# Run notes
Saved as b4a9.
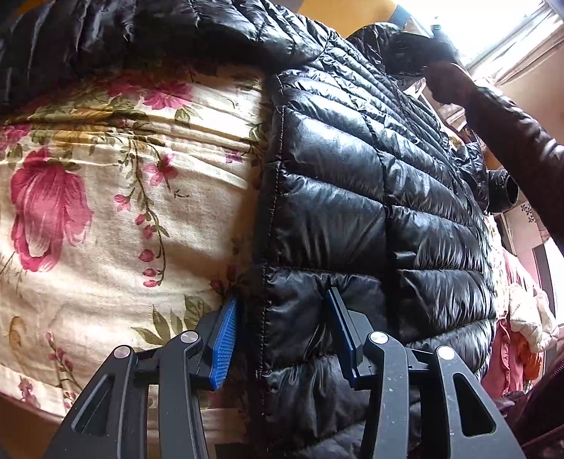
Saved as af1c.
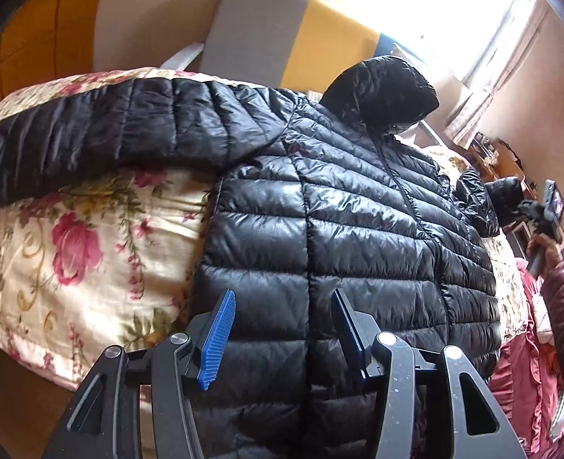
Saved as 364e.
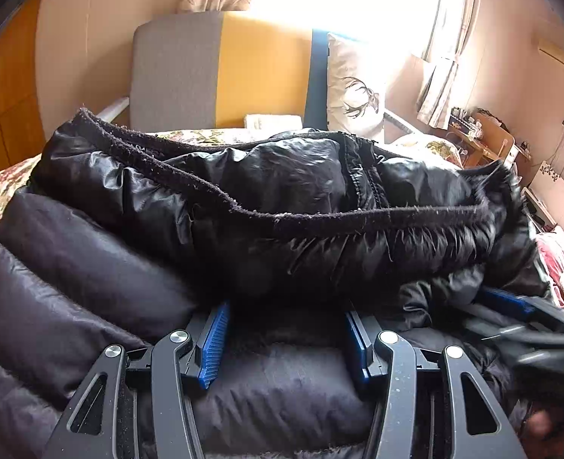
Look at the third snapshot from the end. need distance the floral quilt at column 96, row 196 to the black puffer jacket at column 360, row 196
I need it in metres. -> 0.147 metres
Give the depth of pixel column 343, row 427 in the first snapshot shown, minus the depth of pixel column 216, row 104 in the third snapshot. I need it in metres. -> -0.742 metres
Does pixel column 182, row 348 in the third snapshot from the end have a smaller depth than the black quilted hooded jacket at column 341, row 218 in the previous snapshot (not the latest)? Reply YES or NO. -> YES
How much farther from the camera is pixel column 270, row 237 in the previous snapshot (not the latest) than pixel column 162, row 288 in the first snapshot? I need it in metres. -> 0.081 metres
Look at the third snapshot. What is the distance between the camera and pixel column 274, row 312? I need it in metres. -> 0.106 metres
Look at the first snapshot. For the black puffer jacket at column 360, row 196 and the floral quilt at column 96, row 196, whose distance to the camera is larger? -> the black puffer jacket
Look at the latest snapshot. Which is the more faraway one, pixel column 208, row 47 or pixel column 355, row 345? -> pixel column 208, row 47
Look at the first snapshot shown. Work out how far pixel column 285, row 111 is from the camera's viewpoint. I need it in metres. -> 0.132 metres
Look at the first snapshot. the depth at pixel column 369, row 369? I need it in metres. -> 0.065 metres
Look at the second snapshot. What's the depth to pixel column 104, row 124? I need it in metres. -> 0.163 metres
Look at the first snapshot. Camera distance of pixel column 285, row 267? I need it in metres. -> 0.106 metres
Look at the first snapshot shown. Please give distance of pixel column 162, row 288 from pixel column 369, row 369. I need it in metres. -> 0.094 metres
